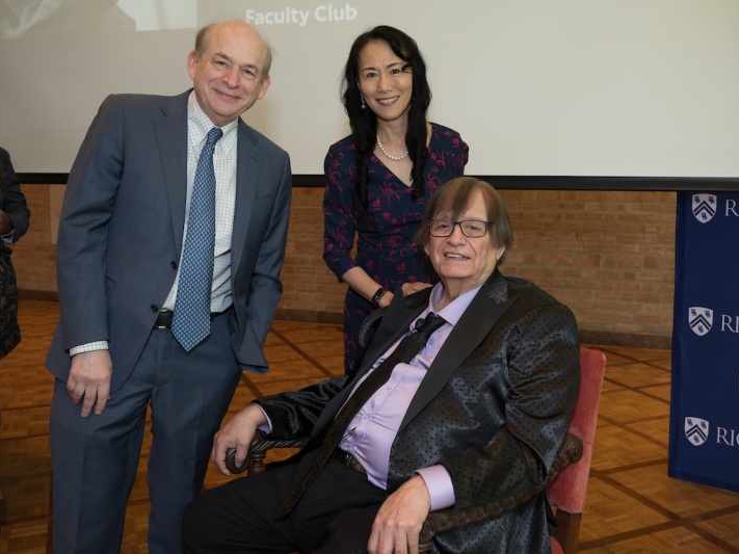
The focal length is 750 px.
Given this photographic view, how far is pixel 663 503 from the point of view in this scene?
3.27 metres

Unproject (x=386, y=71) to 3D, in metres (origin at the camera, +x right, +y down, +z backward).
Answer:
(0.05, -0.67, -2.44)

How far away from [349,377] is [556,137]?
149cm

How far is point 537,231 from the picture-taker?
673cm

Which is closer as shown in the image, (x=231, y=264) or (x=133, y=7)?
(x=231, y=264)

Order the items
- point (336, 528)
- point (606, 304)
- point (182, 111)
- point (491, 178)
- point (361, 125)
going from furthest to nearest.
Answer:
1. point (606, 304)
2. point (491, 178)
3. point (361, 125)
4. point (182, 111)
5. point (336, 528)

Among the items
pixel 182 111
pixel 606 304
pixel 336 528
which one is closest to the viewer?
pixel 336 528

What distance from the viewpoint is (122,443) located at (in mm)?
2031

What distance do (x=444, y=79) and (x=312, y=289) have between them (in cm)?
461

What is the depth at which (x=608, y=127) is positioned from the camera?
117 inches

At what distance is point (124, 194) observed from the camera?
1.93 metres

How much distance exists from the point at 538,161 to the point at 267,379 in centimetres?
293

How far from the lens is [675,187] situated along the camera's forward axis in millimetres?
2875

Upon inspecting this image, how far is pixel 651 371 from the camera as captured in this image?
18.3ft

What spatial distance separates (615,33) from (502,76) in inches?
18.5

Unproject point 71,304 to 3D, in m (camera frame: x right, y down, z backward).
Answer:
(-0.74, 0.07, -1.87)

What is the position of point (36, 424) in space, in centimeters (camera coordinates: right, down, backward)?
(-190, 84, -431)

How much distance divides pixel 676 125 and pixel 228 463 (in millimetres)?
2085

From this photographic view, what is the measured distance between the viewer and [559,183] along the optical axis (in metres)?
3.07

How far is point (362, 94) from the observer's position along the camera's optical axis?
100 inches

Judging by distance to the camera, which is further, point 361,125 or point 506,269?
point 506,269

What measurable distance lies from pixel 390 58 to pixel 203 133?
2.36ft
